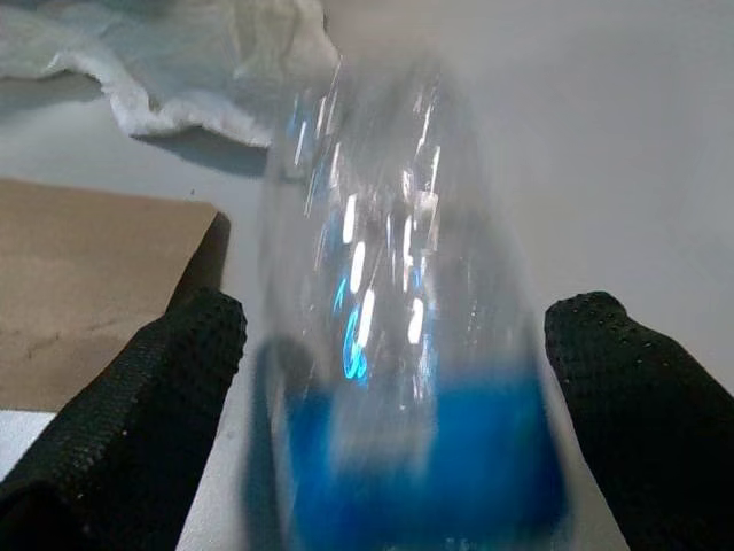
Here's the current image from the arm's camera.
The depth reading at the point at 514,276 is 13.2 centimeters.
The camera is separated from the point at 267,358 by 11.5 centimeters.
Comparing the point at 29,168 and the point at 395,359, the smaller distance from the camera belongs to the point at 395,359.
